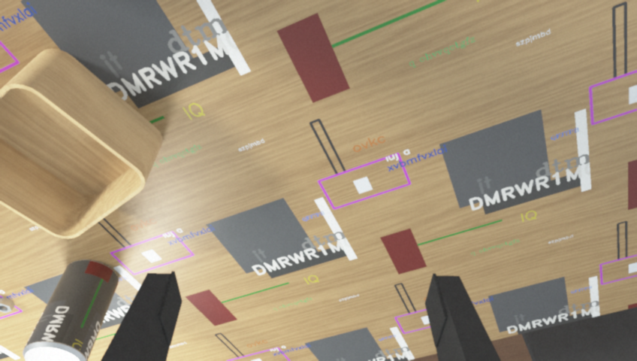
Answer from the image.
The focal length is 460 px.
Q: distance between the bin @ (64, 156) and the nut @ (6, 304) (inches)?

11.4 in

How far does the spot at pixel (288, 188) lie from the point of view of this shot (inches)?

20.2 in

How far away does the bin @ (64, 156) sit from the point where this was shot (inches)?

18.8 in

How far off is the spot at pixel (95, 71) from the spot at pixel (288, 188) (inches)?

8.8 in

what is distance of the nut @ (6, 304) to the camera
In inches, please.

24.5 in

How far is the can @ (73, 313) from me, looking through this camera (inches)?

20.4 in

